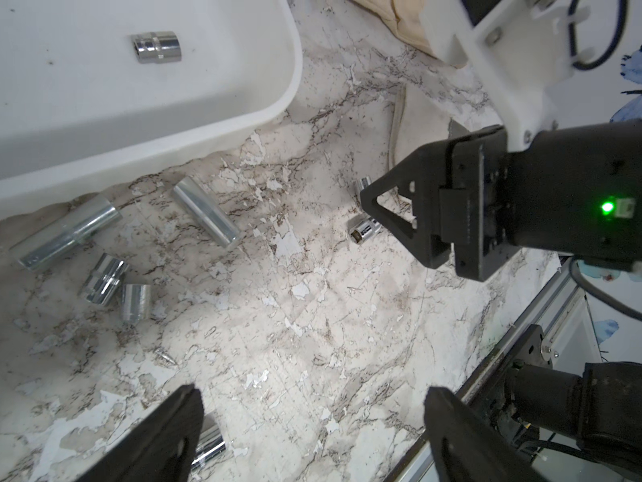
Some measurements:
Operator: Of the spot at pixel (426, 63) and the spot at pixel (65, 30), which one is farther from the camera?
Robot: The spot at pixel (426, 63).
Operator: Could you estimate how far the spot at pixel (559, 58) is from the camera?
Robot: About 12.1 centimetres.
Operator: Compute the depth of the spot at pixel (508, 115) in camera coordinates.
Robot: About 12.5 centimetres.
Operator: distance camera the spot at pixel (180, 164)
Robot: About 17.9 centimetres.
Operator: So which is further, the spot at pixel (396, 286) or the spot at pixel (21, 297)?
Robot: The spot at pixel (396, 286).
